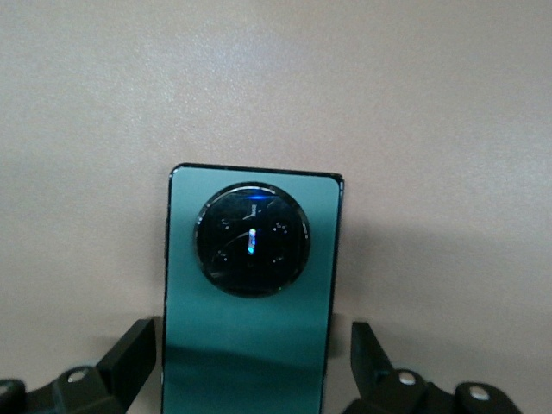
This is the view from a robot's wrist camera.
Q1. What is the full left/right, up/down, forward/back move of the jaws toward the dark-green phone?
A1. 0 mm left, 29 mm up and 28 mm back

